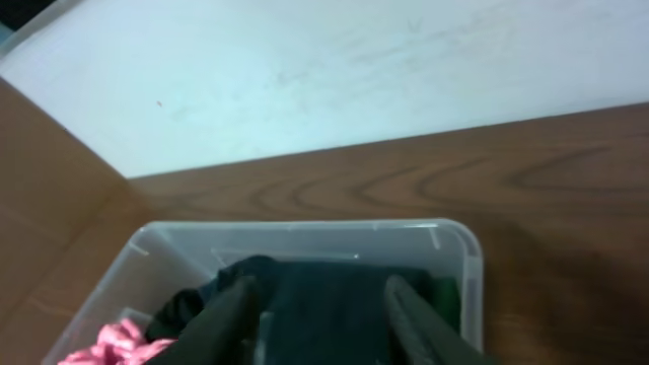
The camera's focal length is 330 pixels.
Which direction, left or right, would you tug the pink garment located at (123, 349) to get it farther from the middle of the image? Left.
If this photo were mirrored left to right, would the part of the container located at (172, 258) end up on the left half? No.
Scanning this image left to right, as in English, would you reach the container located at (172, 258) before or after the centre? Before.
